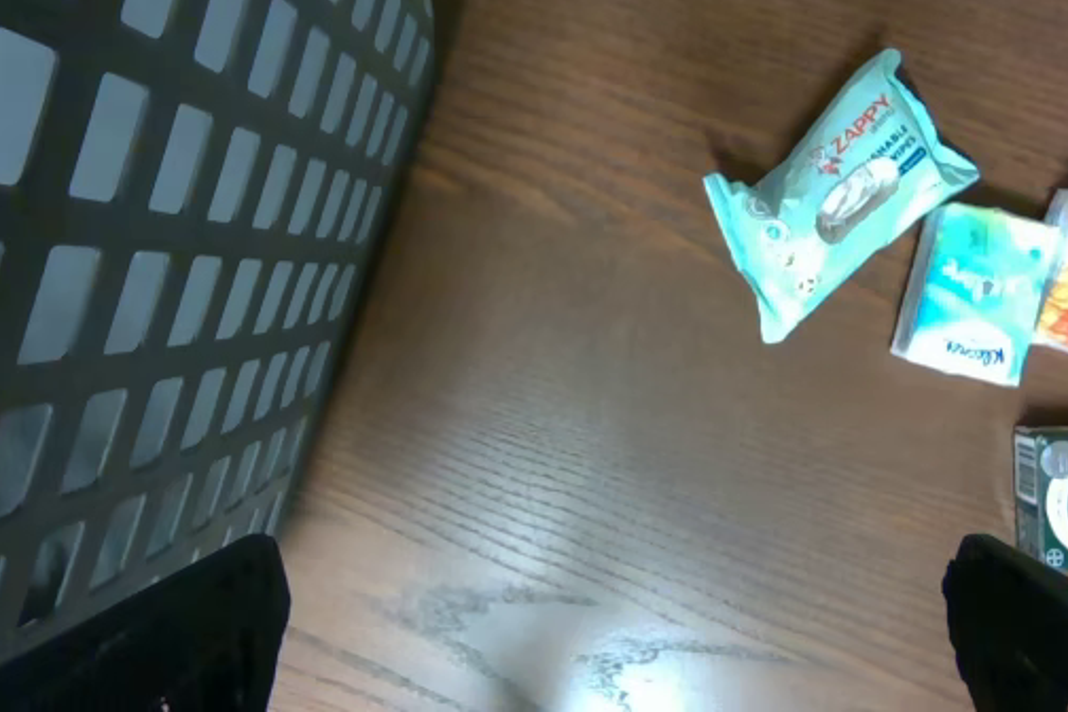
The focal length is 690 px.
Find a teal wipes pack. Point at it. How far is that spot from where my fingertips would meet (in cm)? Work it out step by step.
Where the fingertips would meet: at (602, 575), depth ~ 9.5 cm
Teal wipes pack: at (869, 172), depth ~ 29.6 cm
Forward = object depth - fingertip depth = 29.6 - 9.5 = 20.1 cm
Right of the fingertips ~ 11.3 cm
Down from the fingertips ~ -10.2 cm
Total distance = sqrt(forward**2 + right**2 + down**2) = sqrt(20.1**2 + 11.3**2 + (-10.2)**2) = 25.2 cm
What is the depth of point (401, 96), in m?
0.304
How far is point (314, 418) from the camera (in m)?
0.346
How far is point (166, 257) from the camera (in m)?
0.175
